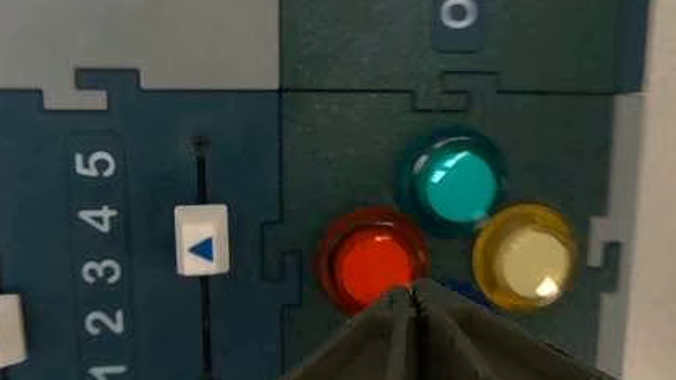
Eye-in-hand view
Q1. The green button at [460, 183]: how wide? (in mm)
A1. 23 millimetres

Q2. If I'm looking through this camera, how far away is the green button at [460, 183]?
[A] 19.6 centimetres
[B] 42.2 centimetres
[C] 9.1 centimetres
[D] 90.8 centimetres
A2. A

